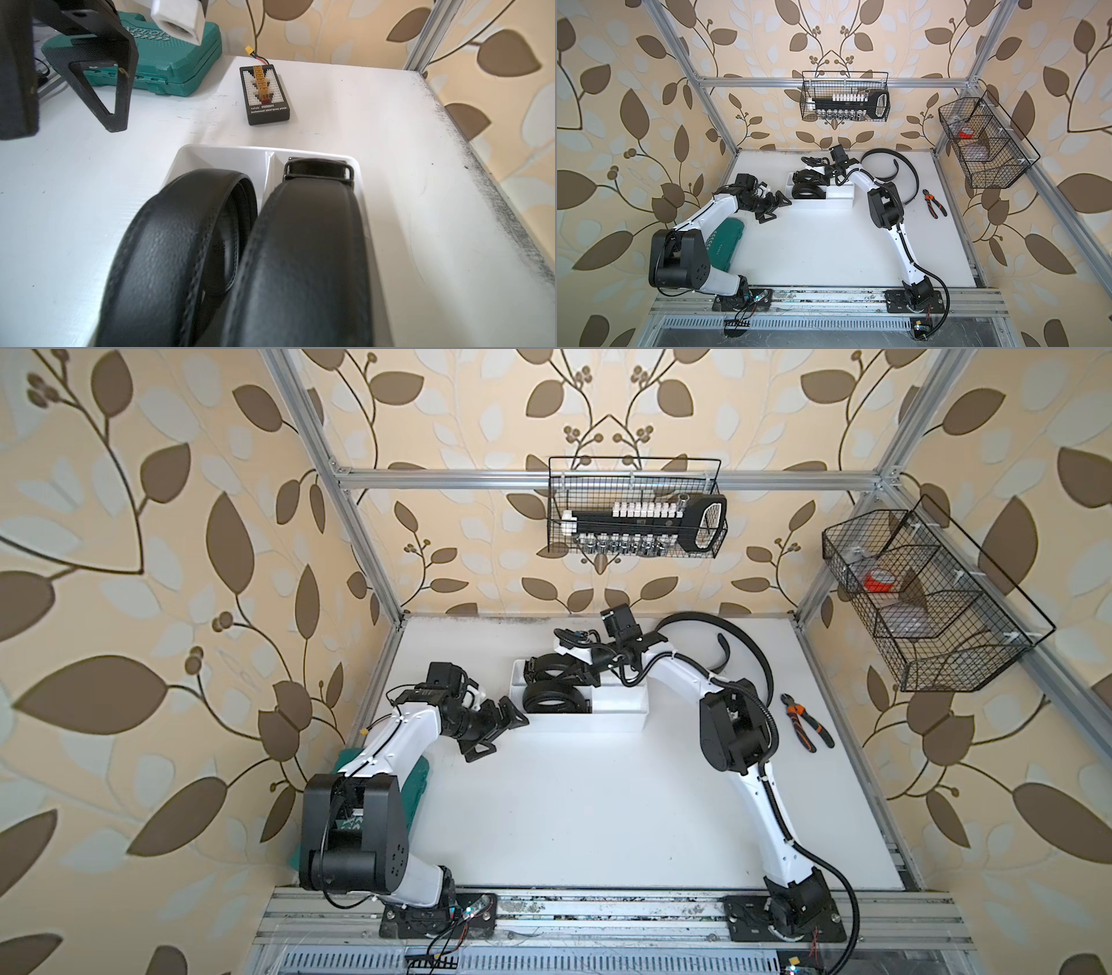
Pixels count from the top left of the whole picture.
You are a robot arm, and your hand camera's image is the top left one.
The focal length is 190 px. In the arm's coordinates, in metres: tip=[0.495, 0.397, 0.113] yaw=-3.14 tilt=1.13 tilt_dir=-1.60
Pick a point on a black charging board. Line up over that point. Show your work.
Black charging board: at (266, 95)
Spot straight below the gripper: (270, 307)
Error right in the picture ≈ -0.019 m
Error up in the picture ≈ 0.277 m
Picture right, in the arm's axes = (cos(yaw), sin(yaw)) = (cos(-3.14), sin(-3.14)) = (-1.000, -0.002)
Picture up, in the arm's axes = (-sin(yaw), cos(yaw)) = (0.002, -1.000)
Move = error right × picture right + error up × picture up = -0.019 × (-1.000, -0.002) + 0.277 × (0.002, -1.000) = (0.020, -0.277) m
Target = tip + move = (0.495, 0.397) + (0.020, -0.277) = (0.515, 0.120) m
Distance to move = √(0.020² + (-0.277)²) = 0.278 m
Lined up already (within 0.02 m)? 0.278 ≥ 0.02, so no
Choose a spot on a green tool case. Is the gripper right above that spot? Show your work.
Green tool case: at (174, 62)
Spot straight below the gripper: (270, 307)
Error right in the picture ≈ -0.174 m
Error up in the picture ≈ 0.308 m
Picture right, in the arm's axes = (cos(yaw), sin(yaw)) = (cos(-3.14), sin(-3.14)) = (-1.000, -0.002)
Picture up, in the arm's axes = (-sin(yaw), cos(yaw)) = (0.002, -1.000)
Move = error right × picture right + error up × picture up = -0.174 × (-1.000, -0.002) + 0.308 × (0.002, -1.000) = (0.175, -0.308) m
Target = tip + move = (0.495, 0.397) + (0.175, -0.308) = (0.670, 0.089) m
Distance to move = √(0.175² + (-0.308)²) = 0.354 m
Lined up (within 0.02 m)? 0.354 ≥ 0.02, so no
